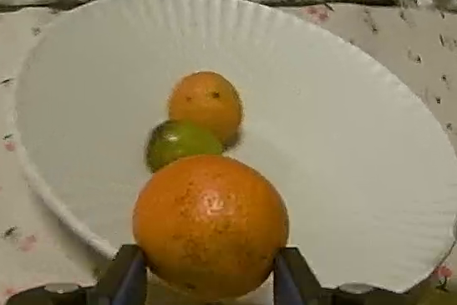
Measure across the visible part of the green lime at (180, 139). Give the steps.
True span: about 3.0 cm
Edge pixels: (146, 149), (211, 132)
Span in the image = sqrt((211 - 146)^2 + (149 - 132)^2) = 67 px
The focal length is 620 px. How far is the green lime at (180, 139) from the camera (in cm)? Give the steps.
Depth = focal length * true span / span in the image = 620 * 3.0 / 67 = 27.8 cm
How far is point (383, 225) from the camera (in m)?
0.27
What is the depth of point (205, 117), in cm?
29.2
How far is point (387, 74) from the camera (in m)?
0.34
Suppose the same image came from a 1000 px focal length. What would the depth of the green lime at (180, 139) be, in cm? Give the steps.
Depth = focal length * true span / span in the image = 1000 * 3.0 / 67 = 44.8 cm
